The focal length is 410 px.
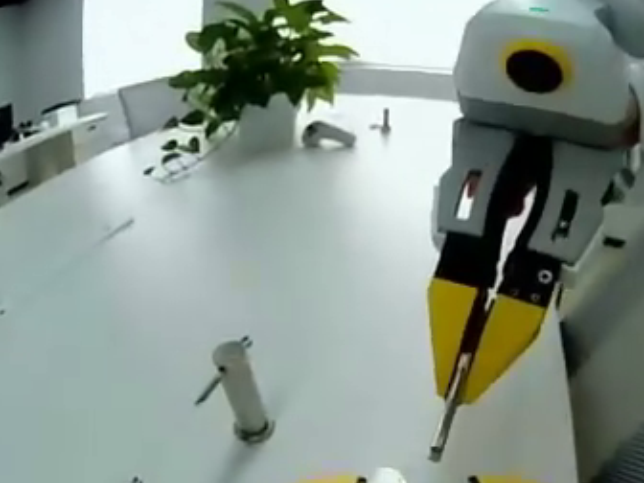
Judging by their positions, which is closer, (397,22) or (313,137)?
(313,137)

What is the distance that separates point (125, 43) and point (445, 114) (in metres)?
3.19

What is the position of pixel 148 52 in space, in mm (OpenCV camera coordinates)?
(-1581, -1661, 3062)

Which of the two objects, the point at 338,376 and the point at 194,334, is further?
the point at 194,334

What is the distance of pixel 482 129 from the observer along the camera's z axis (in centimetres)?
17.6

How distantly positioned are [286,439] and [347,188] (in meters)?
0.45

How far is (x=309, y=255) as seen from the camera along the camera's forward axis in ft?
1.43

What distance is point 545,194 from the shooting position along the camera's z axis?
0.16 m

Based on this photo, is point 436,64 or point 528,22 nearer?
point 528,22

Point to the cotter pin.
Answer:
(445, 422)

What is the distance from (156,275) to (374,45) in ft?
7.65

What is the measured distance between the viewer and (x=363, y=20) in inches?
89.83

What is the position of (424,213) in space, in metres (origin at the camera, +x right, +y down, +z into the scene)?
(0.135, -0.038, 0.527)

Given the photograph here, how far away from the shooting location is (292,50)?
0.82 metres

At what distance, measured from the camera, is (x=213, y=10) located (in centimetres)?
256.9

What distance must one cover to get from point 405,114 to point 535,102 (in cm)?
129.4

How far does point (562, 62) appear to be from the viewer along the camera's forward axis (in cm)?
12.0

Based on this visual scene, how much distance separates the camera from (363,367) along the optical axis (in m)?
0.28
